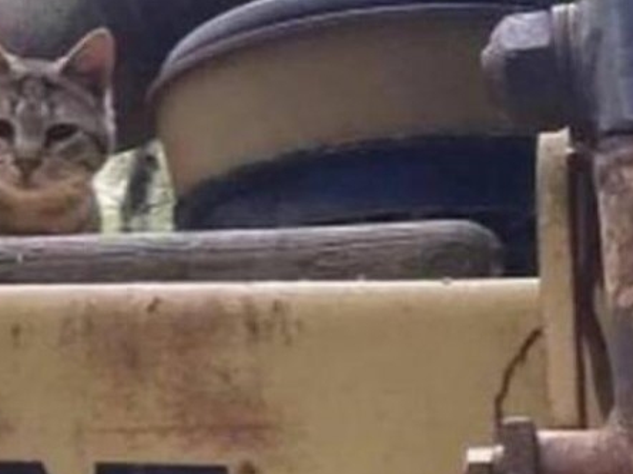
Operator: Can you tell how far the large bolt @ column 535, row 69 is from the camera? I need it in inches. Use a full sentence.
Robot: The large bolt @ column 535, row 69 appears at a camera distance of 54.9 inches.
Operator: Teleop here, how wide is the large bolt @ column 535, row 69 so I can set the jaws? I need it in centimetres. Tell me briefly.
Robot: The large bolt @ column 535, row 69 is roughly 5.5 centimetres across.
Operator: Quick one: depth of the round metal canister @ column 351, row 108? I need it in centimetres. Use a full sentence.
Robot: From the viewpoint of this photo, the round metal canister @ column 351, row 108 is 212.3 centimetres away.
